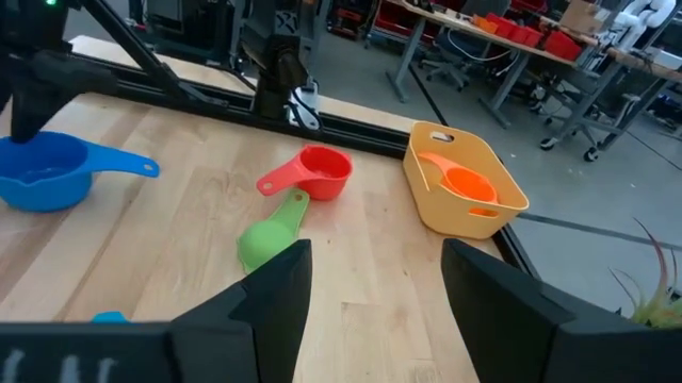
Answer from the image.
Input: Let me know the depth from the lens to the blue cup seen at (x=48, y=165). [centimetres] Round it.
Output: 36 cm
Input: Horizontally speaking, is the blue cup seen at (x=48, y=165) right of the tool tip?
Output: no
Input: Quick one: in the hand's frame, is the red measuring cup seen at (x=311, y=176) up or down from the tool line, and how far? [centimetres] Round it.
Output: down by 7 cm
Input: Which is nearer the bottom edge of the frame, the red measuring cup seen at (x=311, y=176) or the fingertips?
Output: the fingertips
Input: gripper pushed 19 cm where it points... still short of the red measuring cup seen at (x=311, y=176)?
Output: yes
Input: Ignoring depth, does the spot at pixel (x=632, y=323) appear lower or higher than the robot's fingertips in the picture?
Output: lower
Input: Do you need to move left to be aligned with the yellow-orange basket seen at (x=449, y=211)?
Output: no
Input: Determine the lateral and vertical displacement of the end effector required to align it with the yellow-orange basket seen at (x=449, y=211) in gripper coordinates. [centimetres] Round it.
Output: right by 13 cm, down by 13 cm
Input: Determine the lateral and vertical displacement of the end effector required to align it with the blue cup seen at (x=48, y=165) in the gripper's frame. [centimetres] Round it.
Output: left by 32 cm, down by 4 cm
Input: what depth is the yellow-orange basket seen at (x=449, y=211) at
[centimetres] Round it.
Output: 46 cm
